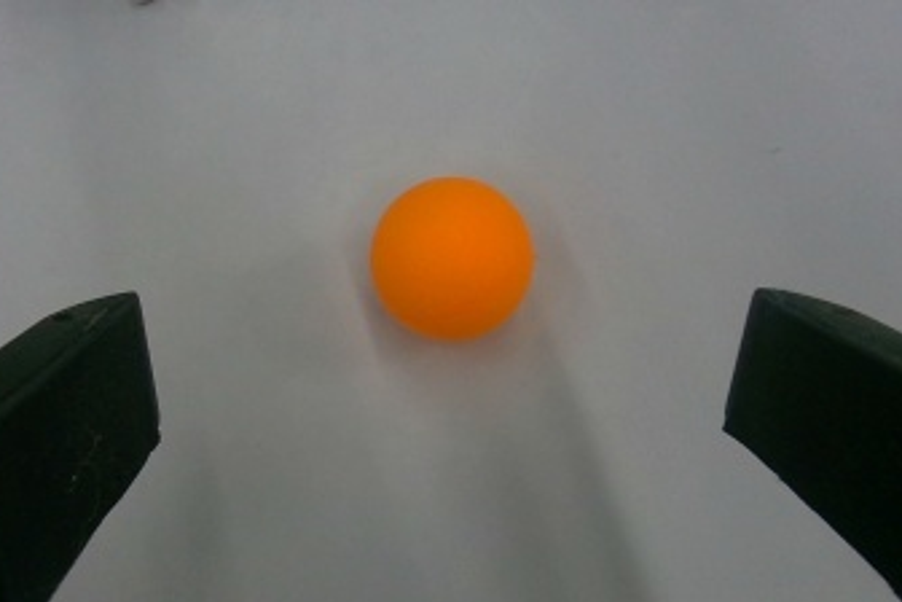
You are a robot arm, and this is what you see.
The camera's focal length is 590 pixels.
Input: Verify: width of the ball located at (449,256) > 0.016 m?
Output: Yes.
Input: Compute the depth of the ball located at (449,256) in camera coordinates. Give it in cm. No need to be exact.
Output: 13
